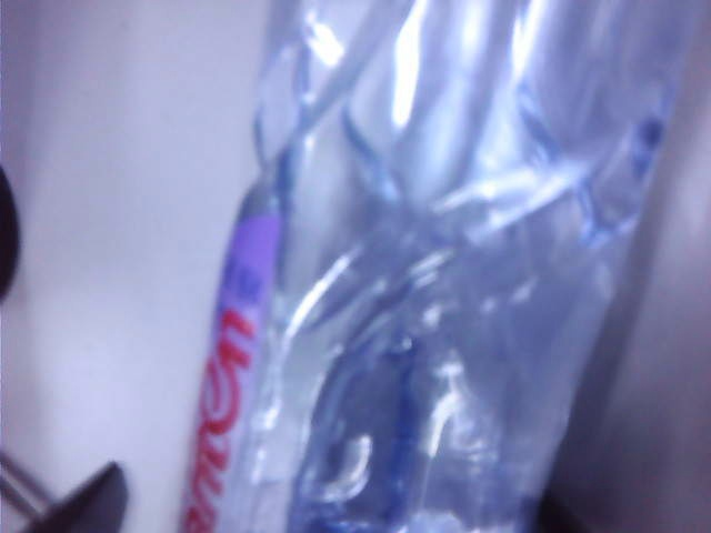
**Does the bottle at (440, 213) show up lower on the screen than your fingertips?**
No.

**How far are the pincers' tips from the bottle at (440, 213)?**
Approximately 5 cm.

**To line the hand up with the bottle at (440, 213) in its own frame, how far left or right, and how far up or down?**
Right by 2 cm, up by 4 cm.

